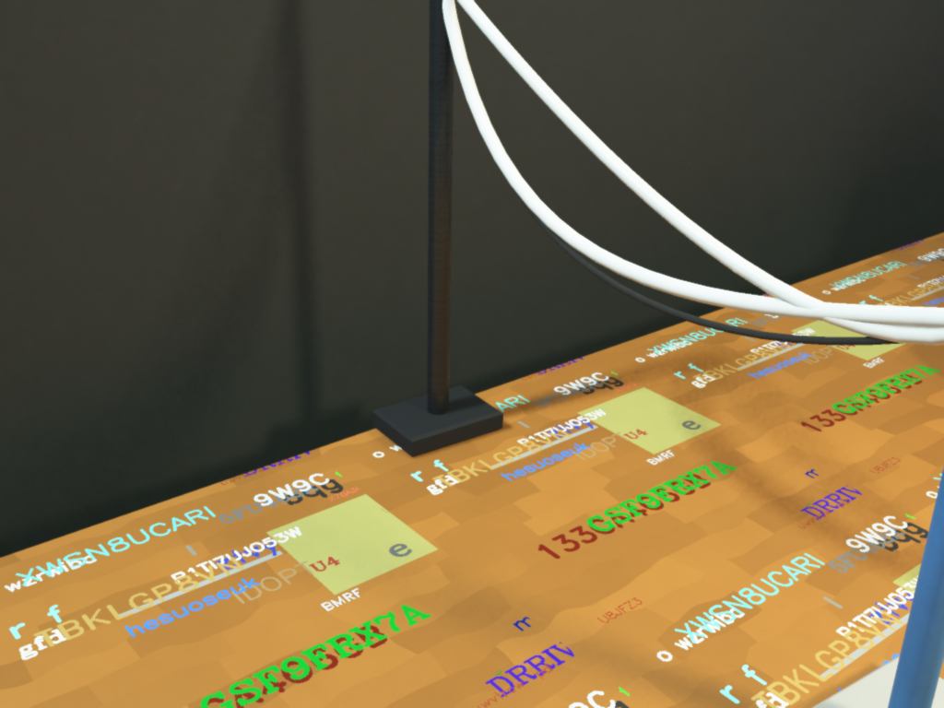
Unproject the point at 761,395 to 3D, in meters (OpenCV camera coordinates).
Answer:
(0.217, 0.031, 0.819)

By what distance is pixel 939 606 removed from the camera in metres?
0.437

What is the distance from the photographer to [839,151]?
121.6 centimetres

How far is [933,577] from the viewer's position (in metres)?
0.434

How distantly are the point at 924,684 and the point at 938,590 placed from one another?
0.154 feet

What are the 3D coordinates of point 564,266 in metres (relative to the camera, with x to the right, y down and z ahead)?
(0.084, -0.079, 0.994)

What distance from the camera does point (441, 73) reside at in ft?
2.135

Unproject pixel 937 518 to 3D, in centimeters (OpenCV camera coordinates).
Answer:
(18.2, 6.4, 42.7)

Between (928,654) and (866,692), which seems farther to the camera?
(866,692)

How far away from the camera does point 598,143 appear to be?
553 mm

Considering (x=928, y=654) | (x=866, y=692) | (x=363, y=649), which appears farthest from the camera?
(x=363, y=649)

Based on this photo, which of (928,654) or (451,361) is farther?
(451,361)

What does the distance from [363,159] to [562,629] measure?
1.317 feet

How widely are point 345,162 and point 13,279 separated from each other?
249 millimetres

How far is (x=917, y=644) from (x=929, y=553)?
0.140ft

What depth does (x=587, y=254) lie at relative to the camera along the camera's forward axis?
576 millimetres

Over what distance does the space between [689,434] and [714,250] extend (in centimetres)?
28.3

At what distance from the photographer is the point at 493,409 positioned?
0.755 m

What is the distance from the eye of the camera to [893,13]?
1.191 metres

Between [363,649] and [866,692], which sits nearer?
[866,692]

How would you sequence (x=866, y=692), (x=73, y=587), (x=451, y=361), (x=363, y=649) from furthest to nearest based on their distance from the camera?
1. (x=451, y=361)
2. (x=73, y=587)
3. (x=363, y=649)
4. (x=866, y=692)

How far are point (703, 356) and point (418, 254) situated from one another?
0.800ft

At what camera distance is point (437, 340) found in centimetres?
72.3
